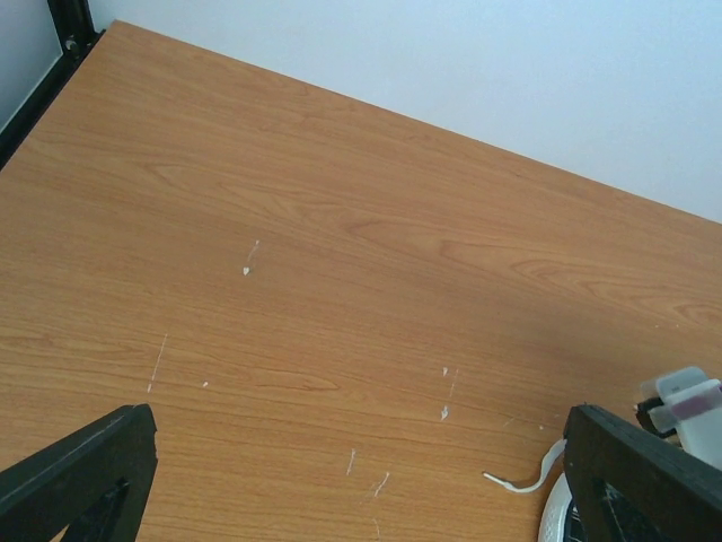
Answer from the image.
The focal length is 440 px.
1. how much do we shift the wrist sideways to center the fingers on the faint scratch located at (x=166, y=333)
Give it in inches. No need to be exact. Digits only. Positive means right.
-6
2. The faint scratch located at (x=166, y=333): how far in front of the fingers, along the direction the hand points? Give it in inches. No need to be exact. Digits only.
9
